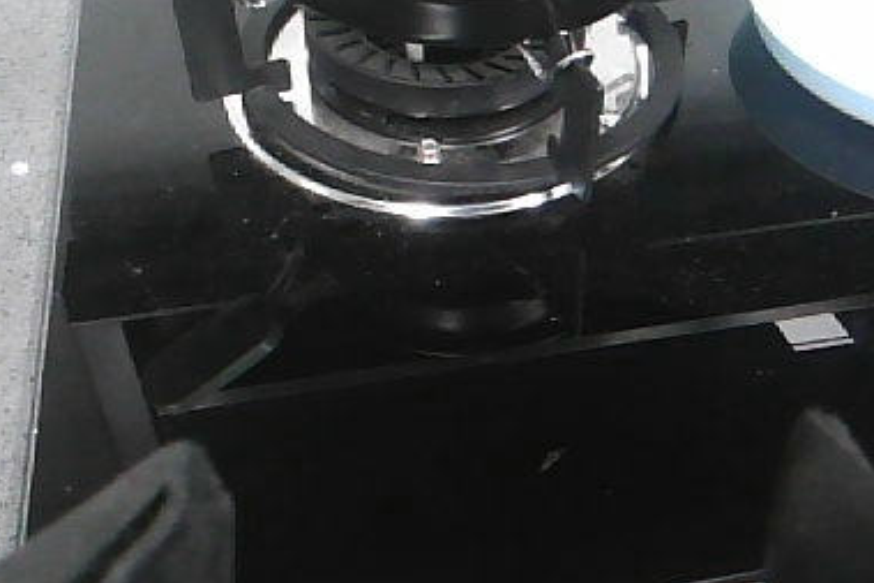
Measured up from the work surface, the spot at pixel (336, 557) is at 0.0 cm.
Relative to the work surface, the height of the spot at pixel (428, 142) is 1.7 cm.
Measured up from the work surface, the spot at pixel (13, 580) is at 20.2 cm.
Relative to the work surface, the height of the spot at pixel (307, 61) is 2.5 cm.
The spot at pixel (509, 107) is 2.6 cm above the work surface.
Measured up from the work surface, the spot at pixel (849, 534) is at 19.0 cm.
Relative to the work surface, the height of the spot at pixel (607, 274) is 0.0 cm.
